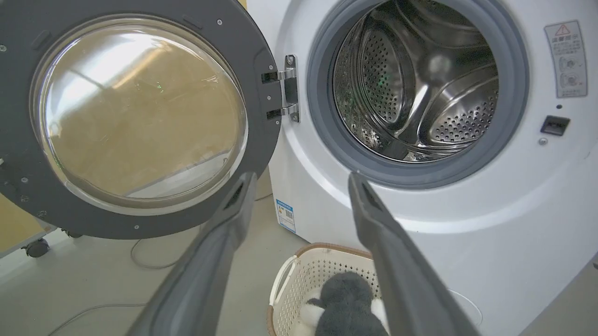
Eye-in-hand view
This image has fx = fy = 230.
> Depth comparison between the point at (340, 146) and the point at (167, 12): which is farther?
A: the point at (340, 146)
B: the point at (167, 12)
A
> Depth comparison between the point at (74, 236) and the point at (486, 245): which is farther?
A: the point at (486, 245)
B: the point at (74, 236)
B
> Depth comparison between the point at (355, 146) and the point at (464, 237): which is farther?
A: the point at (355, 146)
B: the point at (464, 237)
A
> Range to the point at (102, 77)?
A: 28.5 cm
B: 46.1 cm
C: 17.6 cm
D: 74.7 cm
A
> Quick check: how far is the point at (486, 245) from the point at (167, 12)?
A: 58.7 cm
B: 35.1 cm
A
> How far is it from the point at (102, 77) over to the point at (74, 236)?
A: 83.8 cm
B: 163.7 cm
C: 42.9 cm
A
